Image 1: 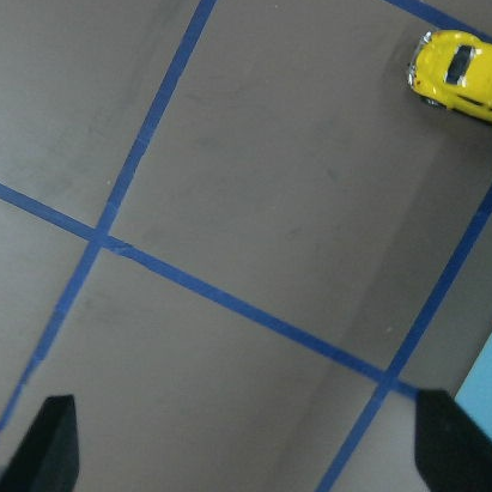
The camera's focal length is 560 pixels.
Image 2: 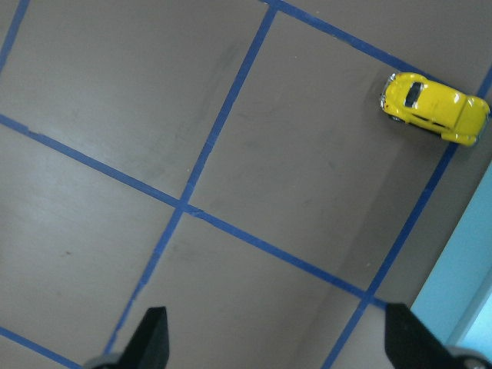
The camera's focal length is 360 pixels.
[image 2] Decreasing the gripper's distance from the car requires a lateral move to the right.
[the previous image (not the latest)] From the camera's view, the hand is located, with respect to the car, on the left.
